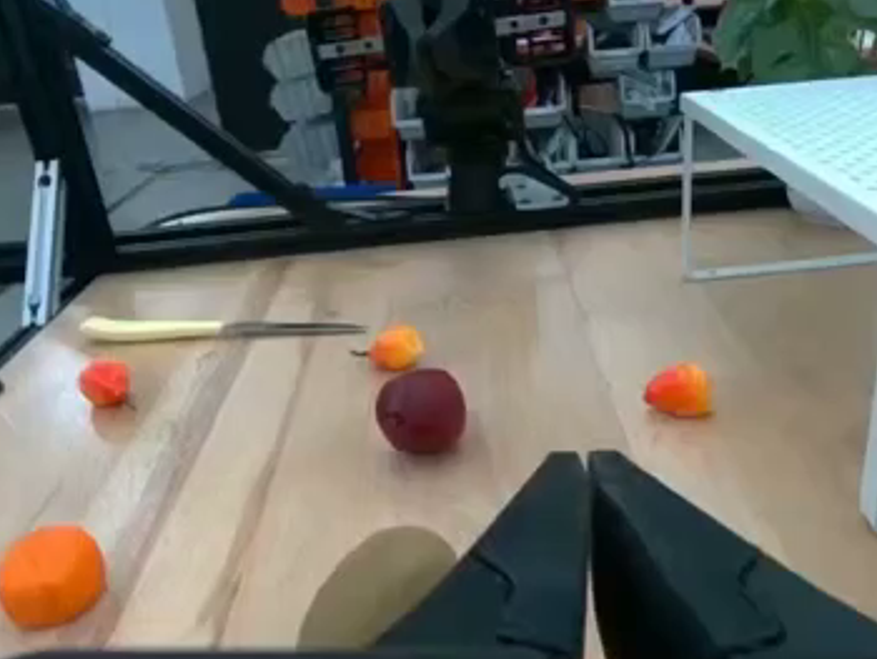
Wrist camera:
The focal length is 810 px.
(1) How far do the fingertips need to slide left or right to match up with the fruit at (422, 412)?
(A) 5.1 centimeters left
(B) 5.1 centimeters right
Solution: A
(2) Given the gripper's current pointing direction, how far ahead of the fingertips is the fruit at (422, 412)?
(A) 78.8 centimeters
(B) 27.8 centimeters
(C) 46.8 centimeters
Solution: B
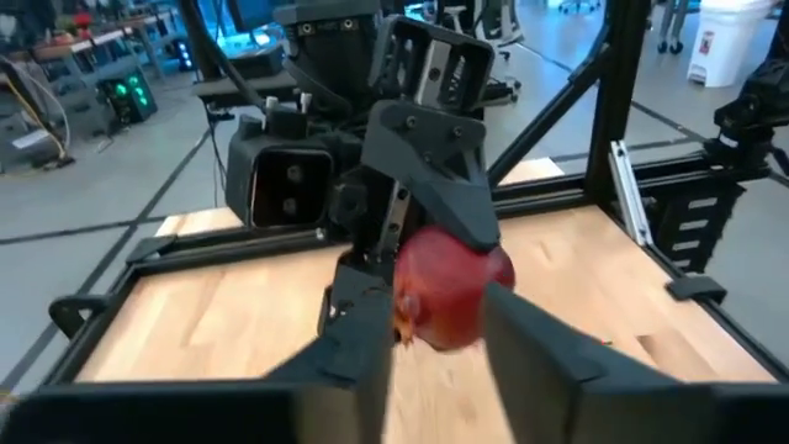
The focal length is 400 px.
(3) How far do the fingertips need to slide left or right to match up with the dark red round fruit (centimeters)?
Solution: 0.6 centimeters right.
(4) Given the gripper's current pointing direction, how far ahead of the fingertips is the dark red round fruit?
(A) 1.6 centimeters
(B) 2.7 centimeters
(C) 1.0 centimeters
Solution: B
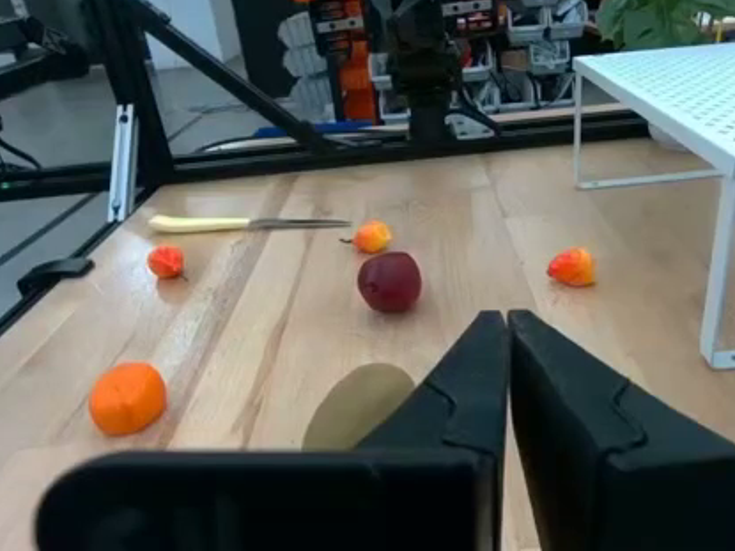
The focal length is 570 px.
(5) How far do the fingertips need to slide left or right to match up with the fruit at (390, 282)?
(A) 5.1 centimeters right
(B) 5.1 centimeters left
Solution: B
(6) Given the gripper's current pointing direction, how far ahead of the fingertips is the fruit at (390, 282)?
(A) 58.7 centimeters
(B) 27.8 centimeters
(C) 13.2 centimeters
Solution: B
